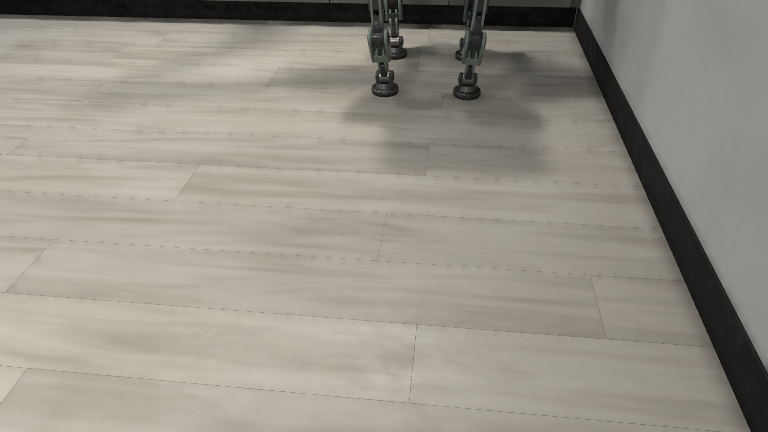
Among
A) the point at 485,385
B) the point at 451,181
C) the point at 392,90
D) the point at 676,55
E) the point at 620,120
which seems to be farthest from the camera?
the point at 392,90

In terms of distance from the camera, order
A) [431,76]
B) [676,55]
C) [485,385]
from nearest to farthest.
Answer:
1. [485,385]
2. [676,55]
3. [431,76]

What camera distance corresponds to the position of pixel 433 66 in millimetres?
2173

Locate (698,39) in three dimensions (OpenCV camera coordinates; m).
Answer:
(0.665, -0.373, 1.218)

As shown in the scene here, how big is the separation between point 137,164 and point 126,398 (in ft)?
2.695

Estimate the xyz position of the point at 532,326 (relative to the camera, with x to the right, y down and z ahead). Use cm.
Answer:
(28.6, 21.3, 111.0)

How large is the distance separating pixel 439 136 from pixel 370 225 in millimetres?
481

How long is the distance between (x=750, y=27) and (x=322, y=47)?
165.5cm

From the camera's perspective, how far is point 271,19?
2.643 m

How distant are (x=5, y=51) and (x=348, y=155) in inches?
67.07

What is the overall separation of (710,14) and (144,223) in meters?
1.333

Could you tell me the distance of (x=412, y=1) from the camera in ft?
8.016

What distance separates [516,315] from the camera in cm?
113.4

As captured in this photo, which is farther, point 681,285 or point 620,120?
point 620,120

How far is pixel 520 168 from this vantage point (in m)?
1.576

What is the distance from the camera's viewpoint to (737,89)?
1.040 meters

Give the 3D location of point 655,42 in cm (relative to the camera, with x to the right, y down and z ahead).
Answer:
(69.6, -44.5, 147.8)

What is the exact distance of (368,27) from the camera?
254.8 cm

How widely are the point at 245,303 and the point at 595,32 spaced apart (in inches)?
65.10

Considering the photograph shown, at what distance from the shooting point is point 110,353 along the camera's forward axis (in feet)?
3.516

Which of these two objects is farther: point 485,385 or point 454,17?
point 454,17

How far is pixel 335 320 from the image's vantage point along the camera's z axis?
113.0 centimetres

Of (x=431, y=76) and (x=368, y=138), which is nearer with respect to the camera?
(x=368, y=138)
